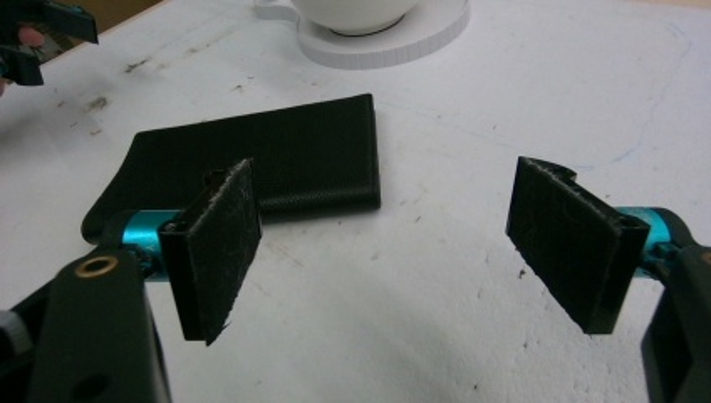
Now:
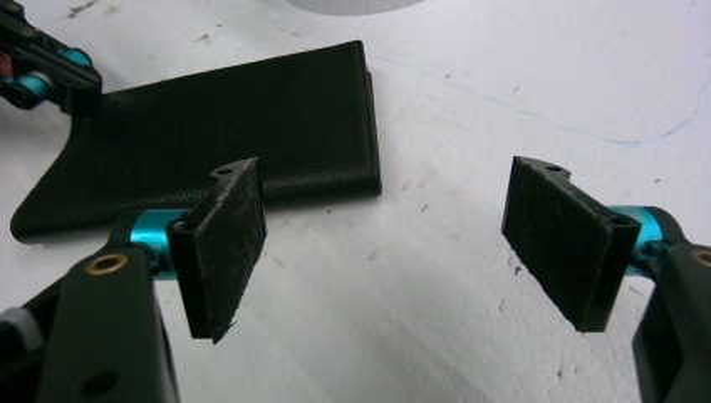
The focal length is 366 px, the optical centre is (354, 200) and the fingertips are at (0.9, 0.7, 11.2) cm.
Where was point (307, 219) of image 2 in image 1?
[322, 228]
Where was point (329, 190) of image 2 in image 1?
[338, 203]
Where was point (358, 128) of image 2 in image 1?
[363, 156]
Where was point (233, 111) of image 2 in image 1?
[263, 143]
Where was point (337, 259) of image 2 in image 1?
[346, 260]
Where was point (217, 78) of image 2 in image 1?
[248, 120]
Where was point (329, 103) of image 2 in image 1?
[341, 137]
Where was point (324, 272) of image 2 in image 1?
[334, 271]
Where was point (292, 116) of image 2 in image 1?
[311, 147]
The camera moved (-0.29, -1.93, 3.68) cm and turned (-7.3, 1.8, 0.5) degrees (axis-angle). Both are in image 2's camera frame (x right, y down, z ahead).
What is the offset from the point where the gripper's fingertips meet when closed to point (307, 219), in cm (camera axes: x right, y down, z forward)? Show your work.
In image 1: (322, 228)
Lens distortion: small
With the camera's turn undone = (322, 228) rotated by (7.3, -1.8, -0.5) degrees = (310, 182)
Shift in y = 182 - 219 = -37 px
Pixels from centre = 182 - 200 = -18 px
Depth = (focal length * move down - pixels from centre * move ahead) / shift = (366 * (-1.93) - (-18) * 3.68) / (-37) = (-706.38 - (-66.24)) / (-37) = -640.14 / (-37) = 17.3 cm
Right of the camera = (x - centre x) * depth / focal length = (307 - 354) * 17.3 / 366 = -2.2 cm
Down from the camera = (y - centre y) * depth / focal length = (219 - 200) * 17.3 / 366 = 0.9 cm
From the fingertips = (right, down, depth) - fingertips = (-2.2, 0.9, 17.3) - (0.9, 0.7, 11.2) = (-3.1, 0.2, 6.1) cm
Would the fingertips close on that exact spot? no
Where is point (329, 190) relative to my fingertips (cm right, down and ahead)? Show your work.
In image 1: (338, 203)
Lens distortion: small
With the camera's turn undone = (338, 203) rotated by (7.3, -1.8, -0.5) degrees = (326, 156)
Shift in y = 156 - 190 = -34 px
Pixels from centre = 156 - 200 = -44 px
Depth = (focal length * move down - pixels from centre * move ahead) / shift = (366 * (-1.93) - (-44) * 3.68) / (-34) = (-706.38 - (-161.92)) / (-34) = -544.46 / (-34) = 16.0 cm
Right of the camera = (x - centre x) * depth / focal length = (329 - 354) * 16.0 / 366 = -1.1 cm
Down from the camera = (y - centre y) * depth / focal length = (190 - 200) * 16.0 / 366 = -0.4 cm
From the fingertips = (right, down, depth) - fingertips = (-1.1, -0.4, 16.0) - (0.9, 0.7, 11.2) = (-2.0, -1.1, 4.8) cm
Would the fingertips close on that exact spot? no
